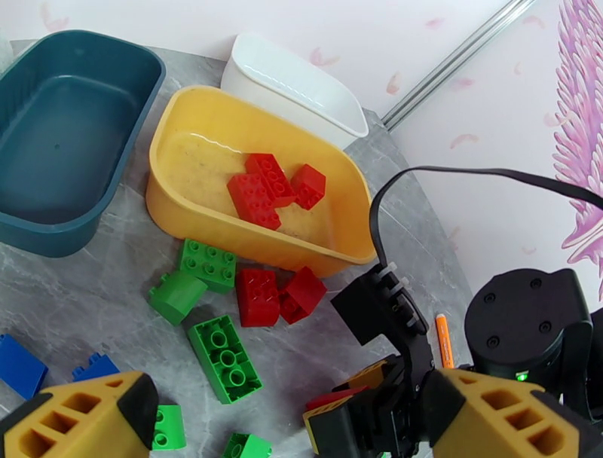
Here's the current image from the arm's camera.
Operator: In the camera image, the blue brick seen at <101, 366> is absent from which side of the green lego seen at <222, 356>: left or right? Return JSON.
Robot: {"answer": "right"}
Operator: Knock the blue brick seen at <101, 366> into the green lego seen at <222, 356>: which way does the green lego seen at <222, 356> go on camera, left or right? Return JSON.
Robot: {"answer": "right"}
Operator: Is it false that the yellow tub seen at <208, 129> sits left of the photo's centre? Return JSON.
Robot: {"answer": "no"}
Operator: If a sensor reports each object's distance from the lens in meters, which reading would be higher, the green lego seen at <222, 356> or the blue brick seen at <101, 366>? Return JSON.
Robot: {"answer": "the green lego"}
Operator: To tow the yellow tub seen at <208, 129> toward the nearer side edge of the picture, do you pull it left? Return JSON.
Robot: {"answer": "yes"}
